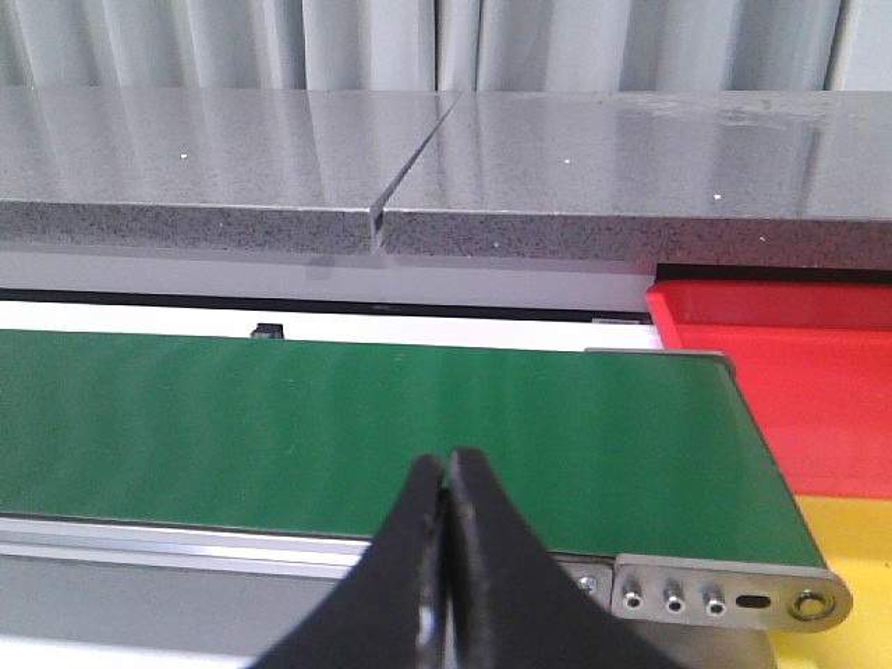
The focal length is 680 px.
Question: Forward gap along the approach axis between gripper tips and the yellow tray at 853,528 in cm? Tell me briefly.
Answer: 17.7 centimetres.

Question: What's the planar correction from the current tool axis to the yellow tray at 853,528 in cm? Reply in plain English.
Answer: Needs 19.2 centimetres to the right and 13.9 centimetres down to point at the yellow tray at 853,528.

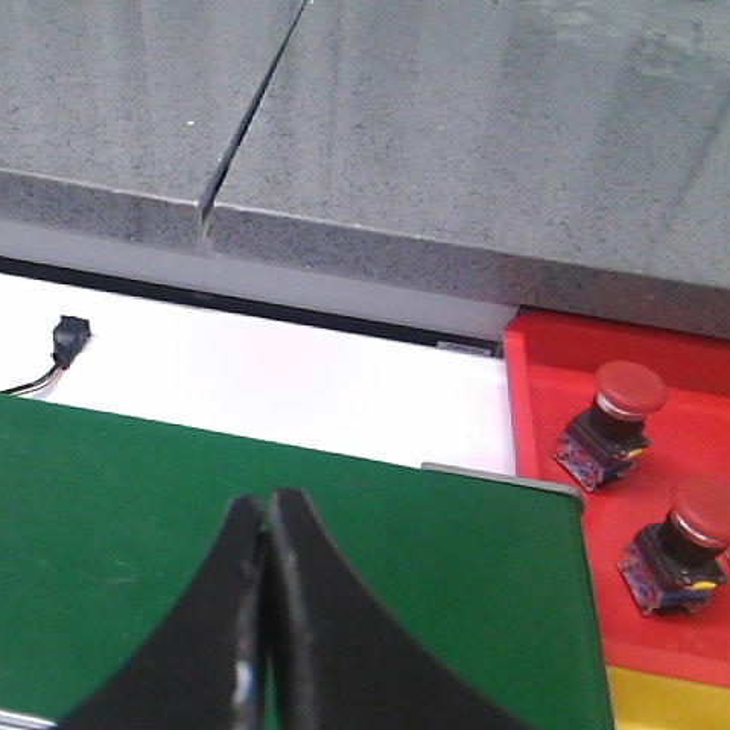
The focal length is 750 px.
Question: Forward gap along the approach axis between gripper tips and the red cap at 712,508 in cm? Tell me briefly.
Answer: 20.9 centimetres.

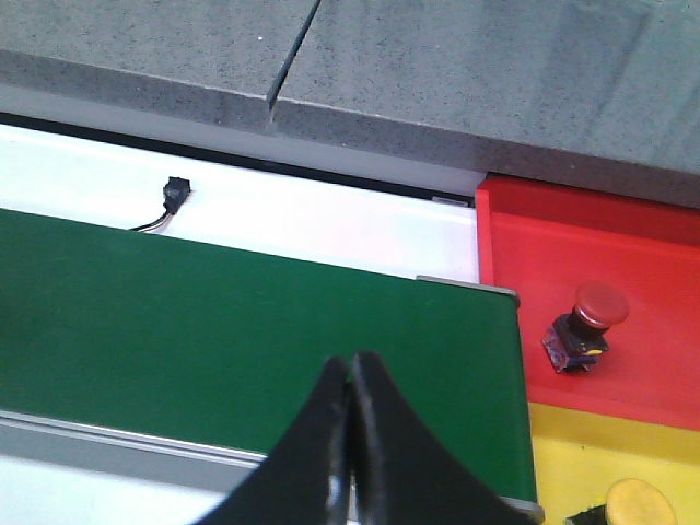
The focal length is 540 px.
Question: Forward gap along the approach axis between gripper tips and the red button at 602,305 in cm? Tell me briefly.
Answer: 26.0 centimetres.

